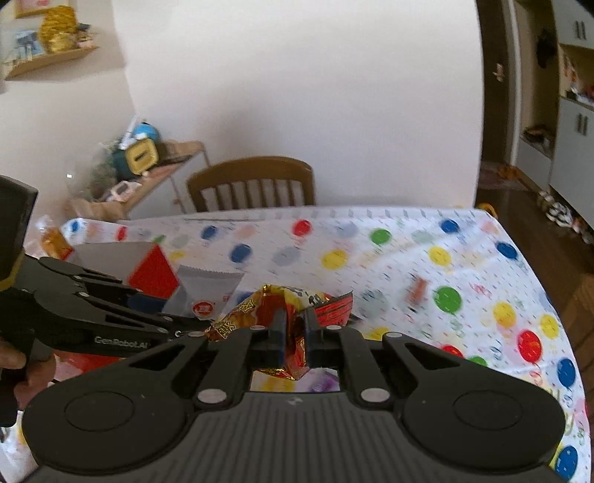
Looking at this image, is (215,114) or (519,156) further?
(519,156)

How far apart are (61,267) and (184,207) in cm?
96.9

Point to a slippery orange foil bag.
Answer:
[275,308]

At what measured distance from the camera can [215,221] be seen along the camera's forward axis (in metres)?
0.62

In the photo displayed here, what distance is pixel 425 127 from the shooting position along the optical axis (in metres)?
0.98

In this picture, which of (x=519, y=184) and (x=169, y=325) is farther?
(x=519, y=184)

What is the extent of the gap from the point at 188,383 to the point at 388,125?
116.5 cm

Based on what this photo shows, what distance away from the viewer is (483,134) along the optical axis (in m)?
2.12

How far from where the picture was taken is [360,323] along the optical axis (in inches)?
13.57

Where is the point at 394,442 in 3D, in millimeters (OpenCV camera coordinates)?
(19, 36, 40)

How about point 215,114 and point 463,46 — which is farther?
point 215,114

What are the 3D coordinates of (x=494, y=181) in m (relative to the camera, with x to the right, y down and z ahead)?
(1.873, -0.620, 2.046)

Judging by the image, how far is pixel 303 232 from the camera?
1.747 feet

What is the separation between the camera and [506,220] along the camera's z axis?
1.61 metres

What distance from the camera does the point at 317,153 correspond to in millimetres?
1149

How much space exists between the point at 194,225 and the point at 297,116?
70.4 cm

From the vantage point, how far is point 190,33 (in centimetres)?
87.4

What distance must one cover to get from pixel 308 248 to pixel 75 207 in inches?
28.24
